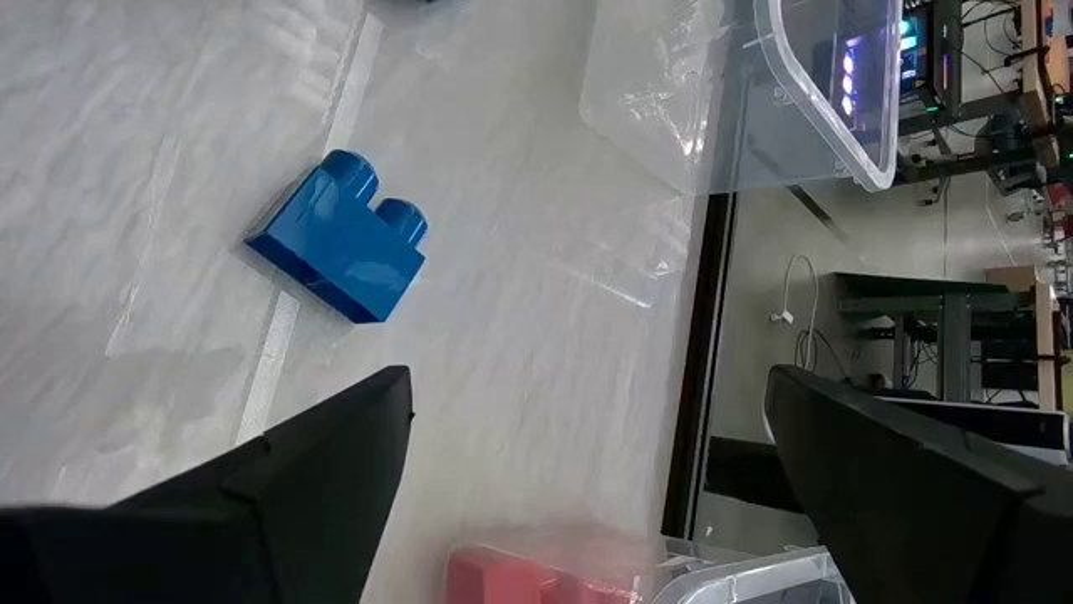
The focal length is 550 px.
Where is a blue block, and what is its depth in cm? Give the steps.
Location: (342, 235)
Endpoints: (289, 190), (413, 279)
Apparent size = √((413 − 289)² + (279 − 190)²) = 153 px
Physical size ≈ 6.5 cm
Distance from the camera = focal length × physical size / apparent size = 550 × 6.5 / 153 = 23.4 cm
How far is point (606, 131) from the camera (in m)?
0.402
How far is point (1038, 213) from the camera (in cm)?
325.2
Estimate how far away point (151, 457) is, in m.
0.212
